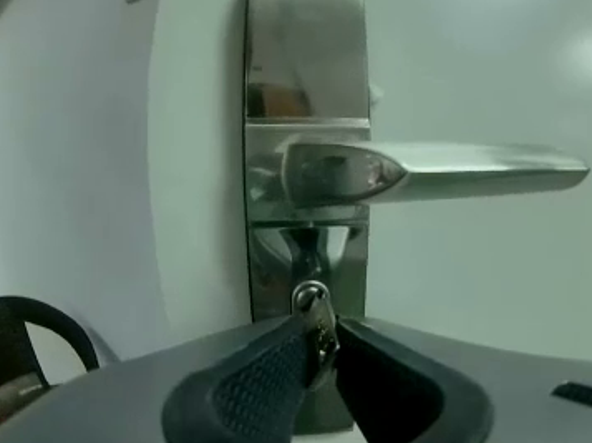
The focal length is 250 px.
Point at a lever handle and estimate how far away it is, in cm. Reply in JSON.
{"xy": [324, 173], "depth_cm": 7.8}
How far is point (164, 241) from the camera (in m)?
0.13
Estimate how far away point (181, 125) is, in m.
0.13
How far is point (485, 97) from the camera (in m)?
0.14
